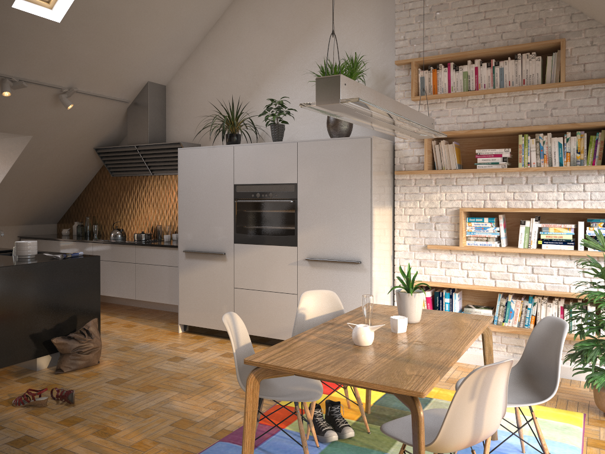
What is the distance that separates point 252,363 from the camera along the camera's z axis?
2.24 metres

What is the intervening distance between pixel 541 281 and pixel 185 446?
10.0 feet

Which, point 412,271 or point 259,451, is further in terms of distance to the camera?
point 412,271

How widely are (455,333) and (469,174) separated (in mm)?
2246

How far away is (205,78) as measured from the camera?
6458 mm

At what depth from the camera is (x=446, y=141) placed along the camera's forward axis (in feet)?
16.0

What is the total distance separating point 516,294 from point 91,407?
3.60 meters

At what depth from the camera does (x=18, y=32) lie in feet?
16.2

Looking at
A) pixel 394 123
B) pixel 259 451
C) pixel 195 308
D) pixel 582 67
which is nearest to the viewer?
pixel 394 123

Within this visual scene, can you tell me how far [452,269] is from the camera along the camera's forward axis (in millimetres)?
4711

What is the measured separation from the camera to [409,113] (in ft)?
9.20

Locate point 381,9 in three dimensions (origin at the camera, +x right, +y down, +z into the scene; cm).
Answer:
(80, -199, 532)

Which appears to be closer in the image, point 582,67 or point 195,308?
point 582,67

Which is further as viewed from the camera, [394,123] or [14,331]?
[14,331]

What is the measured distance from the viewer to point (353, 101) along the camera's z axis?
2036mm

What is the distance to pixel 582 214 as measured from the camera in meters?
4.44

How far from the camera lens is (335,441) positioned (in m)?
3.09

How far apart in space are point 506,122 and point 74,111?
4.79 metres

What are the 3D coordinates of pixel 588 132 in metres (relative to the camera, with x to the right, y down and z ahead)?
(2.41, -0.61, 4.42)

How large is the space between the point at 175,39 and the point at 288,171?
2474mm

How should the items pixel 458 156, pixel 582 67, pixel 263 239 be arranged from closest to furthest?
pixel 582 67, pixel 458 156, pixel 263 239

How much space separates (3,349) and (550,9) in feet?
17.0

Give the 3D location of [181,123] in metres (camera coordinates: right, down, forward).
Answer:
(-1.54, -1.04, 6.66)
